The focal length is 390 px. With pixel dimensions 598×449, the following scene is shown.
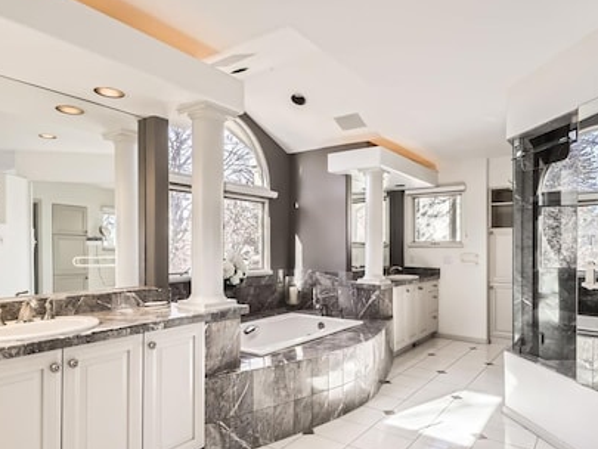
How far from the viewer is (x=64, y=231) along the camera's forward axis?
8.14 feet

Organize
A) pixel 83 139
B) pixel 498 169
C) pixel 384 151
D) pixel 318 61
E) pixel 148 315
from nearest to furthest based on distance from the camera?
1. pixel 148 315
2. pixel 83 139
3. pixel 318 61
4. pixel 384 151
5. pixel 498 169

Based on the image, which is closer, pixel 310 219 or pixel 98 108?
pixel 98 108

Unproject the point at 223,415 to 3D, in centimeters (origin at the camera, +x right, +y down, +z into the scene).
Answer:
(-49, 125, 249)

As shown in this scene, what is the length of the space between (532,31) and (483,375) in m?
3.23

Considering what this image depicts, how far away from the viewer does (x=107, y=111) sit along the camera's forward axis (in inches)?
104

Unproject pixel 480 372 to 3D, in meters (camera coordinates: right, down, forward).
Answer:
(1.97, 1.62, 4.18)

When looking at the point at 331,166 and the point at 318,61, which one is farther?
the point at 331,166

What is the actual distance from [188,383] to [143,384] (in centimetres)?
30

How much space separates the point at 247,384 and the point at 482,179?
446 centimetres

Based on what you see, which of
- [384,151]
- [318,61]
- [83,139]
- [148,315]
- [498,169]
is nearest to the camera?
[148,315]

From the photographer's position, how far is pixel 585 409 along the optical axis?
2384 mm

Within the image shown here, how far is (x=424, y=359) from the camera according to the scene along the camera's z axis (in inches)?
186

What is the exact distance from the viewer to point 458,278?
5.66 metres

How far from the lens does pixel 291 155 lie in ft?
18.1

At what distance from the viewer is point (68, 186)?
2552 millimetres

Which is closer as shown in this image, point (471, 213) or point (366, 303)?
point (366, 303)

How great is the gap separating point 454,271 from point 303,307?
2.31 m

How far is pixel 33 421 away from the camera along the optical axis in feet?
5.41

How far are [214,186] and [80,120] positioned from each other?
3.23 feet

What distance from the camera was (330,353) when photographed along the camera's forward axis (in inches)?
121

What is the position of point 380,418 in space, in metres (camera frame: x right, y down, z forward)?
(0.65, 1.57, 3.08)

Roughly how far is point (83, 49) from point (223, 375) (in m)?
1.97
